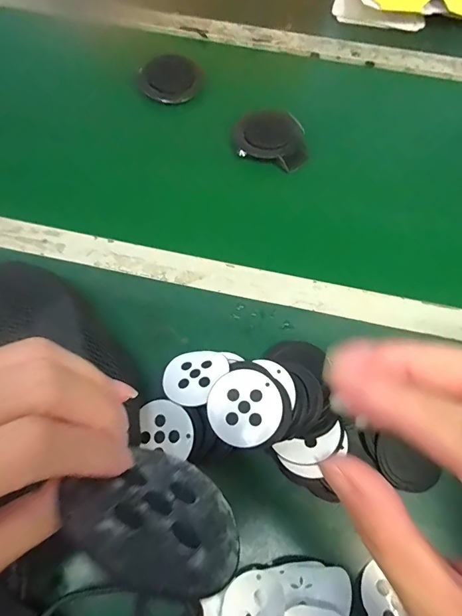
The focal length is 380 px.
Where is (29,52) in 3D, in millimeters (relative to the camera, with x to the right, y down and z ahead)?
(-417, -530, 785)

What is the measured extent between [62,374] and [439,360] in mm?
113

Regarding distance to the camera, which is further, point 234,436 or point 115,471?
point 234,436

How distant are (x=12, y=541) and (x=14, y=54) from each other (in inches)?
38.02

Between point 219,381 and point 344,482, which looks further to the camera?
point 219,381

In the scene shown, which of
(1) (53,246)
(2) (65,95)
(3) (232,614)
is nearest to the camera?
(3) (232,614)

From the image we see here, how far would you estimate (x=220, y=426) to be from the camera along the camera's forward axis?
0.316m

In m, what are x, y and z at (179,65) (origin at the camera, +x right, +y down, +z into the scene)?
(-0.072, -0.339, 0.530)

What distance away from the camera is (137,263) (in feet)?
1.361

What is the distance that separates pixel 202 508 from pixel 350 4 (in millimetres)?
765

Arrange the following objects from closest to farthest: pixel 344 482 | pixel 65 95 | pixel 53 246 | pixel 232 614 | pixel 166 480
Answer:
1. pixel 344 482
2. pixel 166 480
3. pixel 232 614
4. pixel 53 246
5. pixel 65 95

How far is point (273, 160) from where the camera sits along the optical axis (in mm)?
487

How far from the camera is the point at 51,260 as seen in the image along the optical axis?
0.413 m

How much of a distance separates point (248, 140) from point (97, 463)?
1.505 ft

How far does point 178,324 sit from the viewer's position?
1.262 feet

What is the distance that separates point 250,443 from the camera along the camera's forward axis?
0.309 m

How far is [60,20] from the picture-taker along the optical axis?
29.36 inches

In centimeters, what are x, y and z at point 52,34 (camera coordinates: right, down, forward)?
(-36.3, -55.8, 77.2)

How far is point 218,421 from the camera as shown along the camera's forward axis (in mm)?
317

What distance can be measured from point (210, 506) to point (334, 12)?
2.463ft

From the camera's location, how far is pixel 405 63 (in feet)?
1.882

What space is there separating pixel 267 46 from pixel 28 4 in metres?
0.468

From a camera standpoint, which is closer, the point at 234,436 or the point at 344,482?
the point at 344,482
